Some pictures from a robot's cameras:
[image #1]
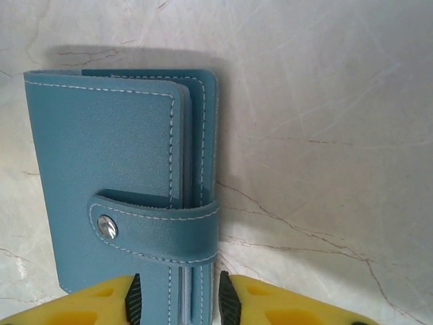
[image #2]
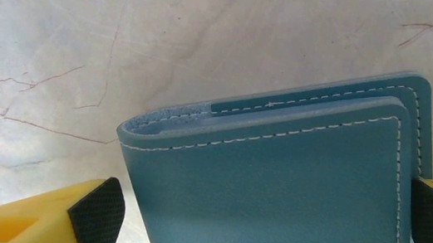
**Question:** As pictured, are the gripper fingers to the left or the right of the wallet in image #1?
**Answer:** right

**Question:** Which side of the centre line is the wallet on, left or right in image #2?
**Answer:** right

